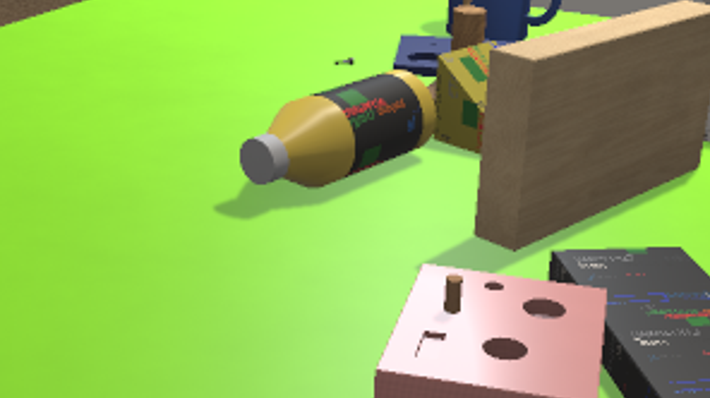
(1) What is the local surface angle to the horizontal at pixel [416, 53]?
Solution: Roughly 6°
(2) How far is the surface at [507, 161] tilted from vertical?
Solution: Roughly 0°
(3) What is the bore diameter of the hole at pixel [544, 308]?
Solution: Roughly 19 mm
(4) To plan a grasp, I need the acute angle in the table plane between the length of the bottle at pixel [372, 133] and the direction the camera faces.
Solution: Roughly 38°
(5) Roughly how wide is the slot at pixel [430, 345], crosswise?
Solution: Roughly 10 mm
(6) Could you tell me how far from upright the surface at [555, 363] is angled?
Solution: Roughly 90°
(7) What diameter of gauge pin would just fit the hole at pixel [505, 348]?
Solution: Roughly 19 mm
